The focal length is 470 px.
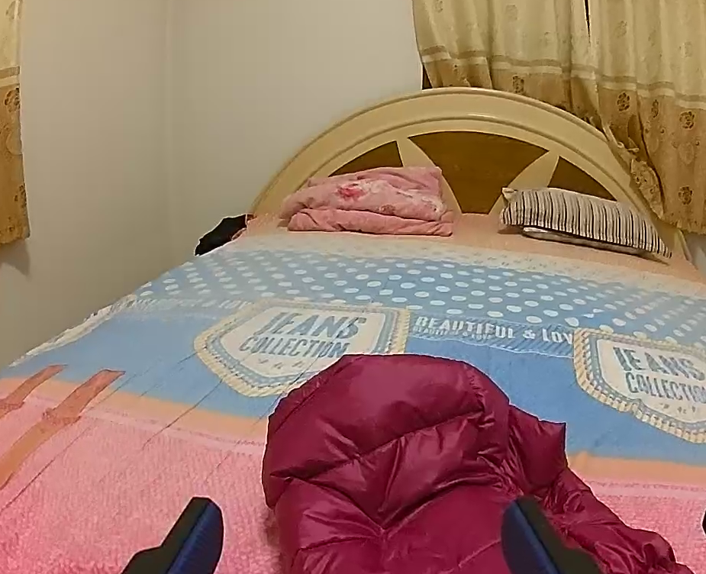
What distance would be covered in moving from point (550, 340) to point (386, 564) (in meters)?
0.60

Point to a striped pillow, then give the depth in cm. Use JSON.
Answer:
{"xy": [585, 221], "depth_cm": 149.6}

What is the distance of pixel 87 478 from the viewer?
378mm

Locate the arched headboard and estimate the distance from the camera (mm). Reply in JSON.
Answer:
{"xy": [470, 114], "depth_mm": 1788}

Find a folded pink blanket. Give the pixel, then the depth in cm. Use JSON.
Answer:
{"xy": [367, 202], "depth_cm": 154.3}

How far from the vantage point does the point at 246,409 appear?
0.52 m

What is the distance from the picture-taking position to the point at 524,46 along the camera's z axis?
1.69m

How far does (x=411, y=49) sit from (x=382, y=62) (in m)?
0.14

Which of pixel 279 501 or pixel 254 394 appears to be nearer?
pixel 279 501

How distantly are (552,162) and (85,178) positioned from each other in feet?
6.12

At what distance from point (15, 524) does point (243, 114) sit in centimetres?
204.4

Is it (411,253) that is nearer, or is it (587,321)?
(587,321)

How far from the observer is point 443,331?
74.2cm

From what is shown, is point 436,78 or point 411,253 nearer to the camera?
point 411,253

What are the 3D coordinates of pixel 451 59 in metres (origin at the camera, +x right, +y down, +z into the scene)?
(0.393, -0.966, 1.766)

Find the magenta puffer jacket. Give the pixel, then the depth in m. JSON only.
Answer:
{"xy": [417, 542], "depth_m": 0.235}

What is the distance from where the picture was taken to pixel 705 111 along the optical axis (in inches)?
57.78

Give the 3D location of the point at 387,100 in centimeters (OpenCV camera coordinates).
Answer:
(13.7, -78.9, 185.7)

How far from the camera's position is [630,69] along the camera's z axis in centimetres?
155.3

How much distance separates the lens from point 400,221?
1.51 meters

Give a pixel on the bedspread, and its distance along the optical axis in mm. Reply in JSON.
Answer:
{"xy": [66, 542], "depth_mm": 293}

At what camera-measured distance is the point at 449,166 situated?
73.53 inches
